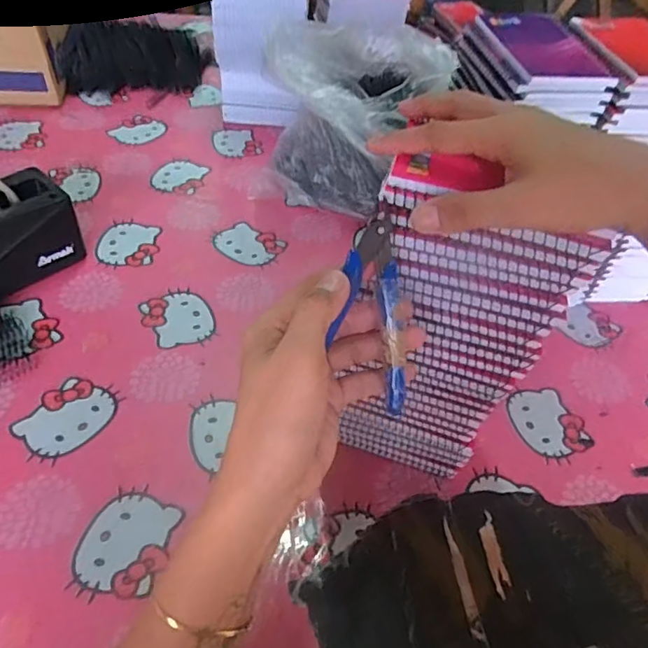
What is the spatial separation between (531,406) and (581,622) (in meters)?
0.206

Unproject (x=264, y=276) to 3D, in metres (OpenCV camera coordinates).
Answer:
(-0.072, -0.057, 0.664)

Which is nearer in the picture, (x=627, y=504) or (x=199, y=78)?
(x=627, y=504)

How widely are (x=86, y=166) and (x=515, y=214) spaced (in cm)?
68.7

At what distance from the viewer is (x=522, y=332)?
1.177 feet

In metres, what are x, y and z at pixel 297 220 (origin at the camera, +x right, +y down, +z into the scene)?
(-0.036, -0.139, 0.744)

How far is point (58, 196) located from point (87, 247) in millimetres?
86

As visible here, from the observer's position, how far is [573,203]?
0.918ft

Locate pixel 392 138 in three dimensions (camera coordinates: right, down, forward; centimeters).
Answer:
(4.1, -11.2, 33.3)

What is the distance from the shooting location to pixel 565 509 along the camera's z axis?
498mm

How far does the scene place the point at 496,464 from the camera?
52.6 cm

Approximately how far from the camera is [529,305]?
1.120ft

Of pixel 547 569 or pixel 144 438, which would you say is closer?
pixel 547 569

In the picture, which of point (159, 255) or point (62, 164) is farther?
point (62, 164)

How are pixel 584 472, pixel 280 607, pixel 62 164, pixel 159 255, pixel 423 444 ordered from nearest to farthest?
pixel 280 607 < pixel 423 444 < pixel 584 472 < pixel 159 255 < pixel 62 164

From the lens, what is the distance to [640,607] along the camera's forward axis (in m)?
0.451

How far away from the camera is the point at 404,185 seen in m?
0.321

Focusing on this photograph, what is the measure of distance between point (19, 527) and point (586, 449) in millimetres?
520

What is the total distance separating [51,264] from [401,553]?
0.483m

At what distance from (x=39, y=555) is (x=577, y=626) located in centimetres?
42.8

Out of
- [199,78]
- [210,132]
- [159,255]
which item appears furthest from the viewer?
[199,78]

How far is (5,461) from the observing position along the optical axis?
0.483 m

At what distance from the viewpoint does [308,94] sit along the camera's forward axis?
2.076 feet
